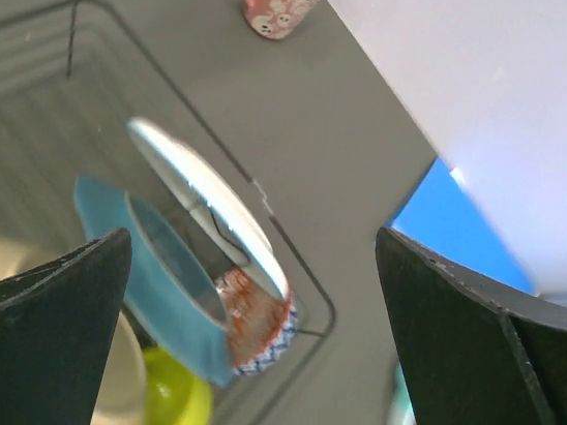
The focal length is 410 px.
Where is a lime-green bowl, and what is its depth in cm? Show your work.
Location: (174, 394)
Edge pixels: (147, 385), (210, 385)
Apparent size = 210 - 147 = 63 px
Actual size ~ 5.0 cm
Distance from the camera = focal length * actual size / apparent size = 410 * 5.0 / 63 = 32.5 cm
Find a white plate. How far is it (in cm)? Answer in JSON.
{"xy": [204, 193], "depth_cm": 26.8}
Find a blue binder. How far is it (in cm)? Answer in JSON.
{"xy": [450, 223], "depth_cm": 69.0}
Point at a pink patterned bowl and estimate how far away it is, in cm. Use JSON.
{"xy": [263, 317], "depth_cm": 41.0}
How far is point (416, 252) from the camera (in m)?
0.114
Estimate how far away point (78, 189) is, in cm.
29.2
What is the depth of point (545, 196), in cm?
66.4
